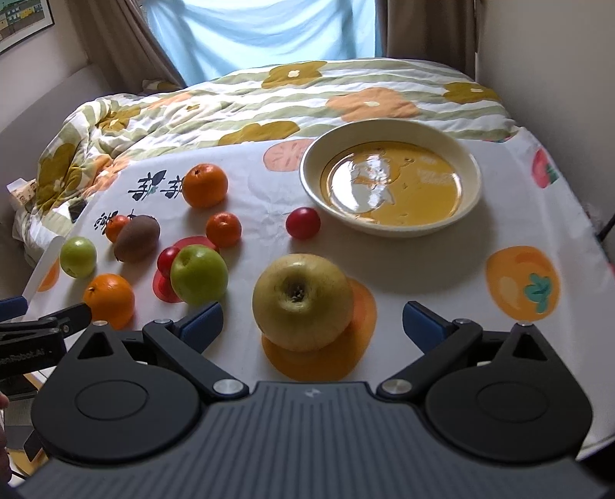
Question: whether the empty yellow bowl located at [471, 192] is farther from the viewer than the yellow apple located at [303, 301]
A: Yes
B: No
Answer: A

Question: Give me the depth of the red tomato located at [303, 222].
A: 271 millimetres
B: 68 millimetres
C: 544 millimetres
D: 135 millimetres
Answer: A

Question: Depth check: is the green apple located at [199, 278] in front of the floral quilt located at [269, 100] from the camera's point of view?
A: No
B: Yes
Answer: B

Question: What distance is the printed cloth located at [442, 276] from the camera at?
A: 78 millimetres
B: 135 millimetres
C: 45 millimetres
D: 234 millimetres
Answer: D

